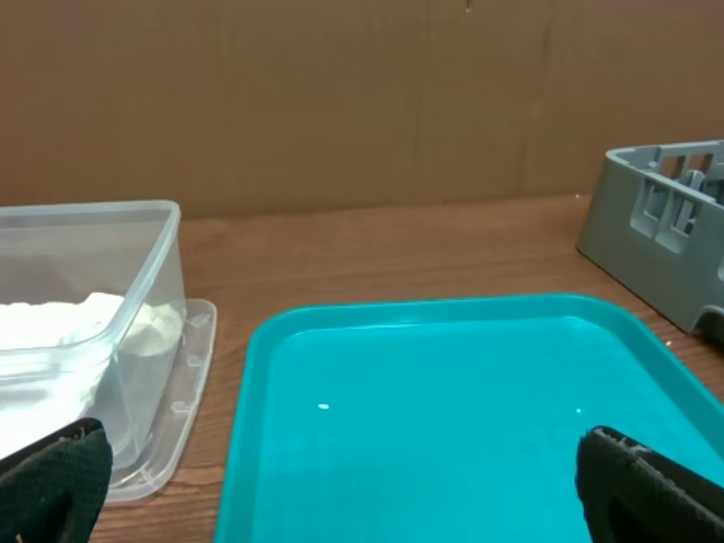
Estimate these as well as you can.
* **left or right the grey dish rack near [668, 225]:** right
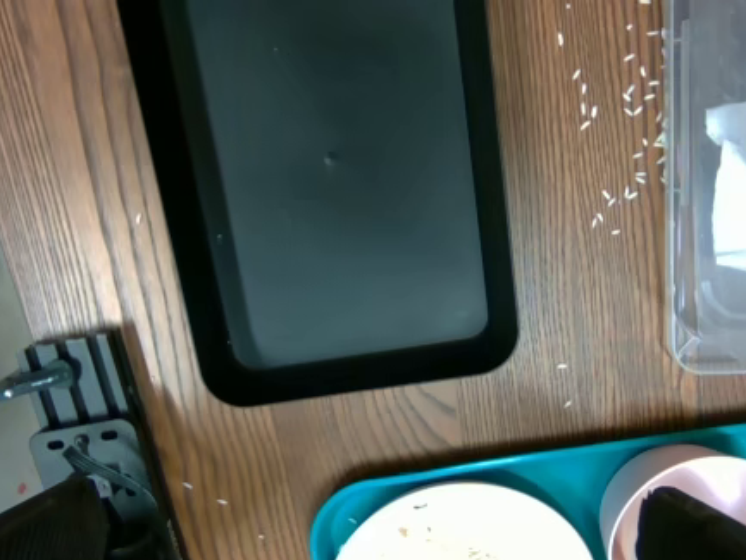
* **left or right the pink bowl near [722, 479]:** right
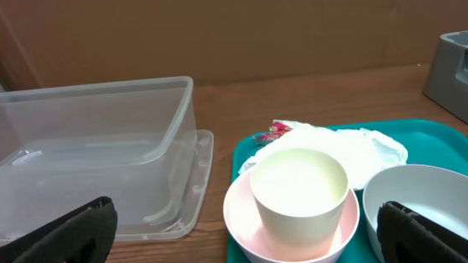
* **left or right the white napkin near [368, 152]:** right
